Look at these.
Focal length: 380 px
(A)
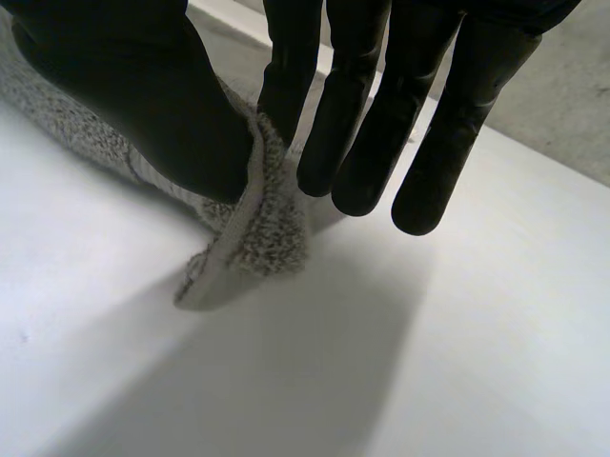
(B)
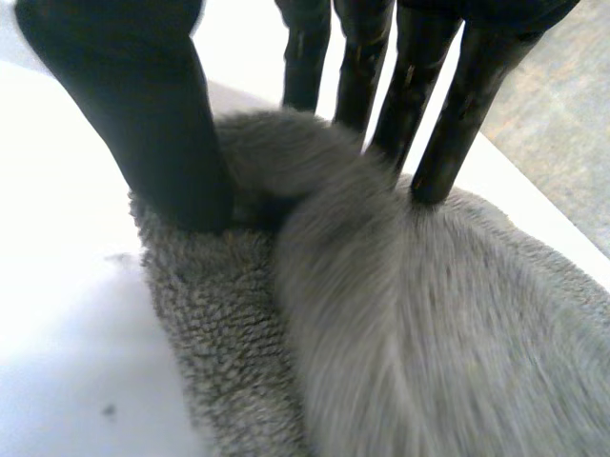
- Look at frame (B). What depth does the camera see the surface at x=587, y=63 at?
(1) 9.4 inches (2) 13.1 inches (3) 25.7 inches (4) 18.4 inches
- 3
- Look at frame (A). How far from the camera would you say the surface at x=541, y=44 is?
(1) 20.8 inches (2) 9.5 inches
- 1
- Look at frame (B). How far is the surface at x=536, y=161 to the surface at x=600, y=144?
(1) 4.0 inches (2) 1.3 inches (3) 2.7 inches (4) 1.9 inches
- 1
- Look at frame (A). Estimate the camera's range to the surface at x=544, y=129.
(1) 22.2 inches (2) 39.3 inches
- 1
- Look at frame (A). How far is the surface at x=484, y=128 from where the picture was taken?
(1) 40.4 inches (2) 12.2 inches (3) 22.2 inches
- 3
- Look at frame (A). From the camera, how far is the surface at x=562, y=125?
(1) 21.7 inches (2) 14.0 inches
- 1
